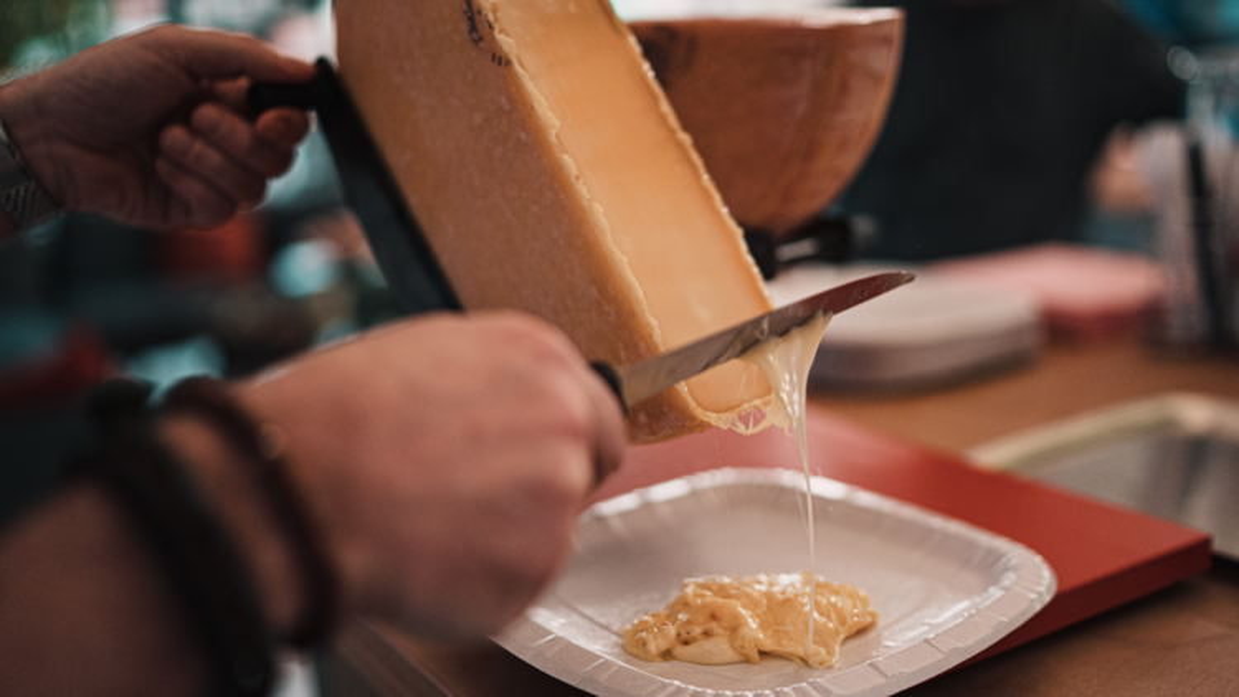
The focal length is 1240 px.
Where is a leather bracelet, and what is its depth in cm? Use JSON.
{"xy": [278, 497], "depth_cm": 34.4}
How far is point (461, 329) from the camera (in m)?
0.38
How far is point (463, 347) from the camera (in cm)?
37.9
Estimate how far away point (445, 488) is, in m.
0.36
